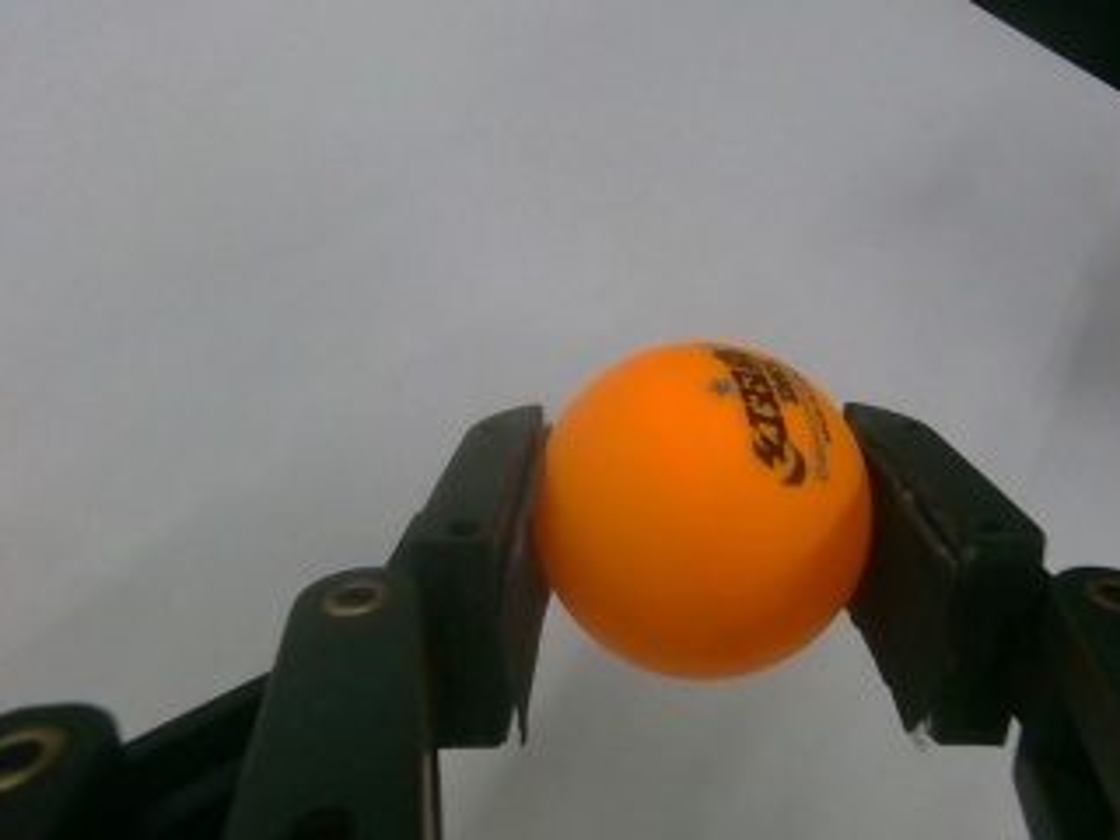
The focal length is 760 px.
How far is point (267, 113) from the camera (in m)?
0.21
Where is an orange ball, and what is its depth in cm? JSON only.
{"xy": [705, 498], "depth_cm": 6.6}
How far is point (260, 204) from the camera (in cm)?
19.7
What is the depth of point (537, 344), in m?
0.20
